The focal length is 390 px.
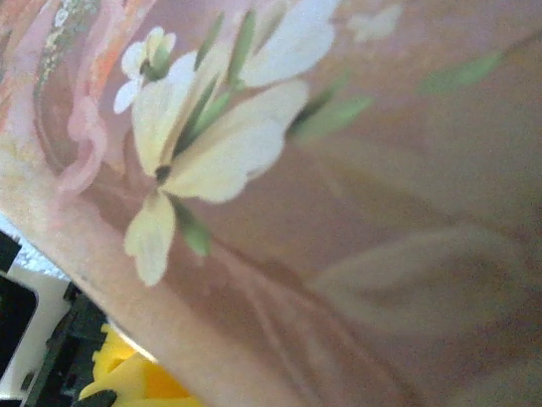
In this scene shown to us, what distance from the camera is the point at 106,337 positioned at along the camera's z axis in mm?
155

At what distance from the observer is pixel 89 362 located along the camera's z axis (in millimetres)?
155

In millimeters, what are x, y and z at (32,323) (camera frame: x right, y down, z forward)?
(-99, 50, 159)

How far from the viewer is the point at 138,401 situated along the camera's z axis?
0.06 metres

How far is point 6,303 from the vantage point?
5.45 inches

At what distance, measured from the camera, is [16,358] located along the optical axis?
0.503 ft

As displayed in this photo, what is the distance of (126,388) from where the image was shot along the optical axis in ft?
0.21

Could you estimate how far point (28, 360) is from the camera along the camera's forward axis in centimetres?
15.8

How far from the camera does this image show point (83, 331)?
0.16m

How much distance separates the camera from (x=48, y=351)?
162 millimetres

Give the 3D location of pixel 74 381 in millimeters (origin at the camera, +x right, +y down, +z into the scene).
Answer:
(-80, 72, 155)
